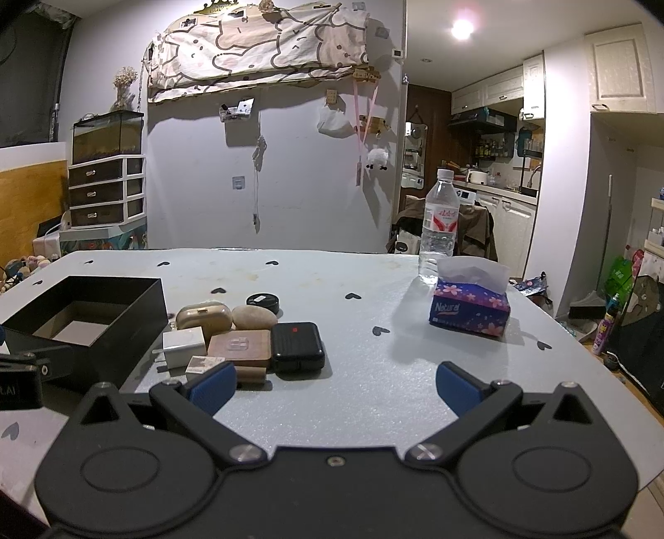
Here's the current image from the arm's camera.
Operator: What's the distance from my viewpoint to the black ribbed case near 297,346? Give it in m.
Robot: 0.334
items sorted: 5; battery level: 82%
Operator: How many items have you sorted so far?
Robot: I've sorted 5 items so far.
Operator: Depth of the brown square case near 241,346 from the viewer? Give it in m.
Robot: 0.333
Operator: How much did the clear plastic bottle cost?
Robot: I can't tell its price from here.
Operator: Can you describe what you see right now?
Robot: I see a white table with dark heart shapes holding an open black box, a group of small cases and other items, a clear bottle and a tissue box, with a kitchen area in the background.
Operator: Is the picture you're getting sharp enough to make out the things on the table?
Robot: Yes, the objects on the table look clear and reasonably well lit.
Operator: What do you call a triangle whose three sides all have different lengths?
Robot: It's called a scalene triangle.
